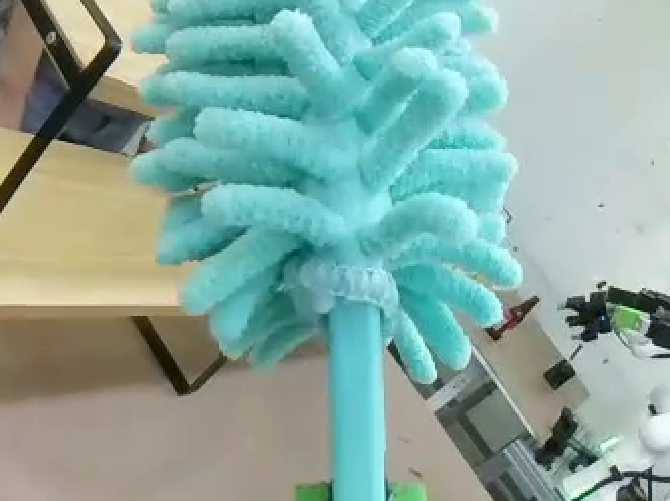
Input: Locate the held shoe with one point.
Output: I don't see any held shoe in this image.
Input: Point to a teal duster.
Output: 330,111
